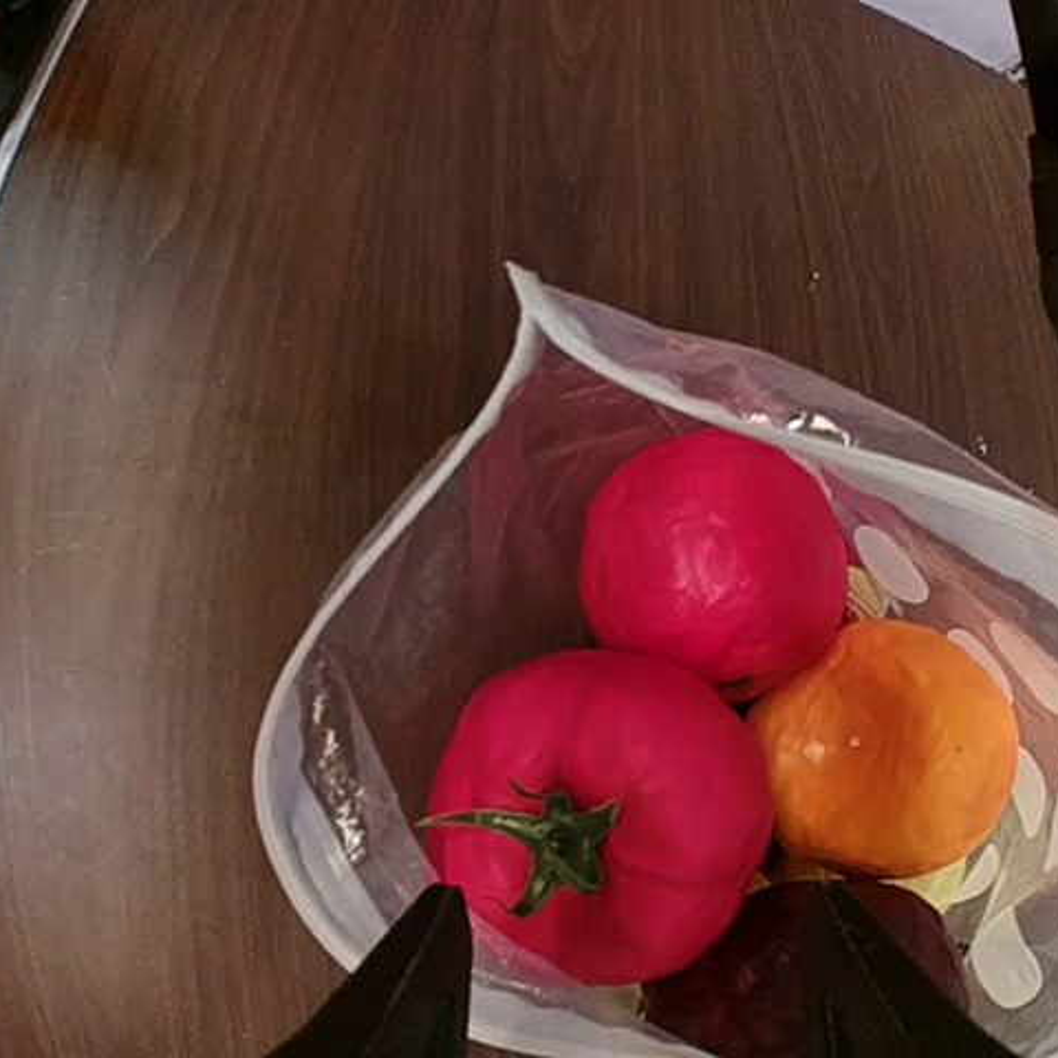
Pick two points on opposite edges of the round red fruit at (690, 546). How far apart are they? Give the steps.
True span ~ 7.4 cm
Opposite edges: (587, 507), (845, 605)
Apparent span = sqrt((845 - 587)**2 + (605 - 507)**2) = 276 px
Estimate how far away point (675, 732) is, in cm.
14.0
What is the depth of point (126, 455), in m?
0.245
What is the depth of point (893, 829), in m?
0.173
